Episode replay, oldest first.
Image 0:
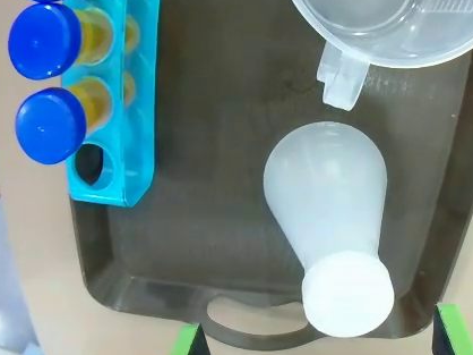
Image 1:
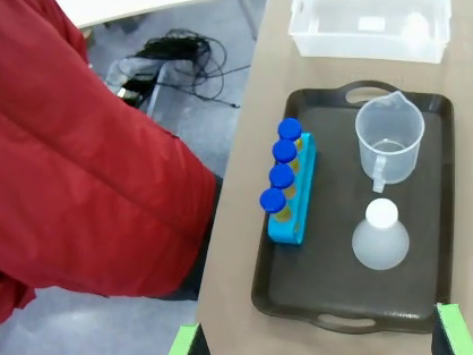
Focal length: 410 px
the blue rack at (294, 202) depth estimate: 59.5 cm
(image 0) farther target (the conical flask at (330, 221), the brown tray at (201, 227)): The brown tray
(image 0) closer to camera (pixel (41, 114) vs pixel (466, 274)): Pixel (41, 114)
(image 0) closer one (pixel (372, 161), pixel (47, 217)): Pixel (372, 161)
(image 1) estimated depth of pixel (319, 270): 59.6 cm
